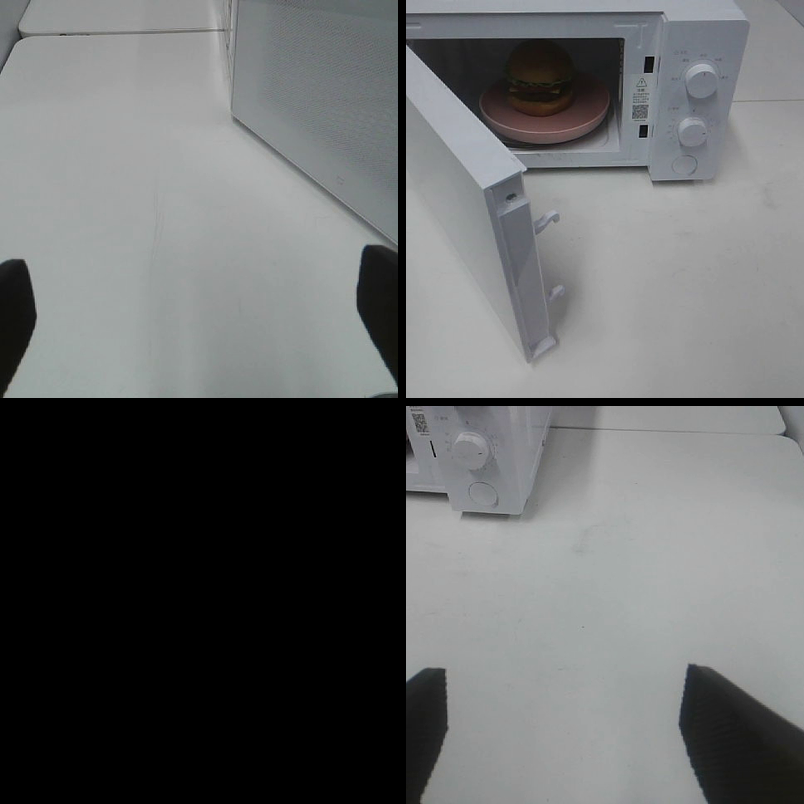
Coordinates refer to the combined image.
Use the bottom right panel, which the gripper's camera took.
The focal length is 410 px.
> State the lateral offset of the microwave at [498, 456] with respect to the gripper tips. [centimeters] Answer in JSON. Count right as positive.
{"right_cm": -6.5}
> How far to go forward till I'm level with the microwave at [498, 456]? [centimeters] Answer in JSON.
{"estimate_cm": 38.3}
